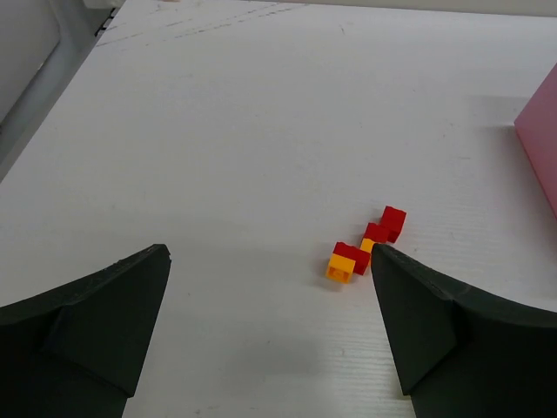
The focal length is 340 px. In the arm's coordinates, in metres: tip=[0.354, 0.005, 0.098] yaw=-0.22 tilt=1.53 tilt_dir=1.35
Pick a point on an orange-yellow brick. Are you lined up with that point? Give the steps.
Orange-yellow brick: at (341, 266)
Spot straight below the gripper: (270, 320)
Gap right in the picture ~ 0.045 m
Gap up in the picture ~ 0.027 m
Picture right, in the arm's axes = (cos(yaw), sin(yaw)) = (cos(-0.22), sin(-0.22)) = (0.976, -0.218)
Picture up, in the arm's axes = (-sin(yaw), cos(yaw)) = (0.218, 0.976)
Move = gap right * picture right + gap up * picture up = 0.045 * (0.976, -0.218) + 0.027 * (0.218, 0.976) = (0.050, 0.017) m
Target = tip + move = (0.354, 0.005) + (0.050, 0.017) = (0.404, 0.022) m
Length of the move = sqrt(0.050**2 + 0.017**2) = 0.053 m
Lined up (within 0.02 m)? 0.053 >= 0.02, so no
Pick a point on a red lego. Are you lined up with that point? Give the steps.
Red lego: at (393, 217)
Spot straight below the gripper: (270, 320)
Gap right in the picture ~ 0.090 m
Gap up in the picture ~ 0.070 m
Picture right, in the arm's axes = (cos(yaw), sin(yaw)) = (cos(-0.22), sin(-0.22)) = (0.976, -0.218)
Picture up, in the arm's axes = (-sin(yaw), cos(yaw)) = (0.218, 0.976)
Move = gap right * picture right + gap up * picture up = 0.090 * (0.976, -0.218) + 0.070 * (0.218, 0.976) = (0.103, 0.049) m
Target = tip + move = (0.354, 0.005) + (0.103, 0.049) = (0.457, 0.054) m
Length of the move = sqrt(0.103**2 + 0.049**2) = 0.114 m
Lined up (within 0.02 m)? 0.114 >= 0.02, so no
